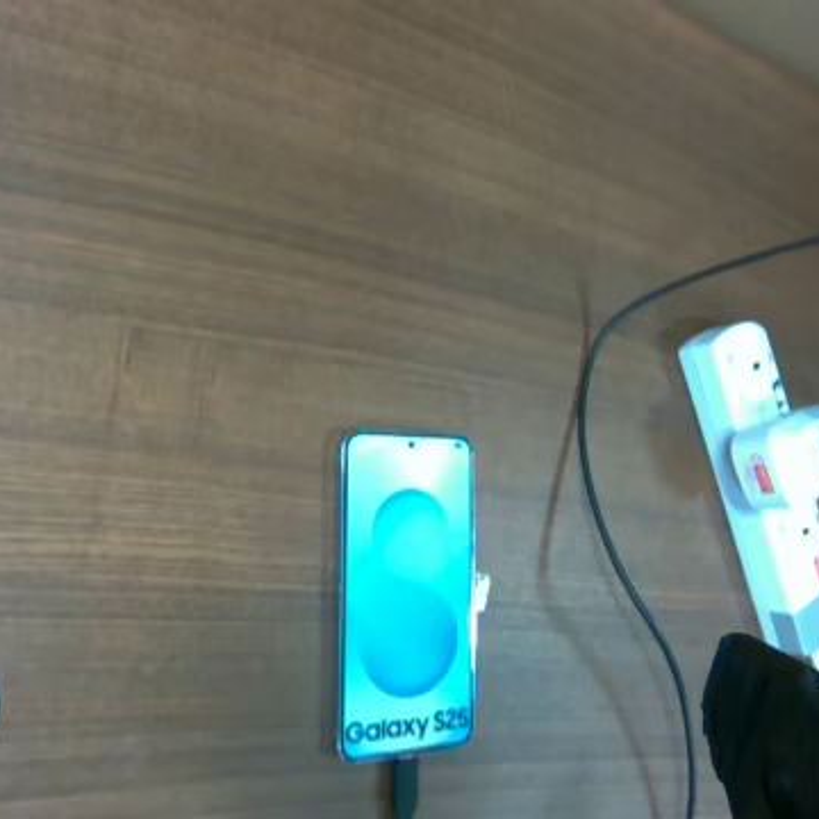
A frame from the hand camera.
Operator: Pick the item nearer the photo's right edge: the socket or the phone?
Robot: the socket
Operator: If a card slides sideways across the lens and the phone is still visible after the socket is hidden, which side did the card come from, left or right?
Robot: right
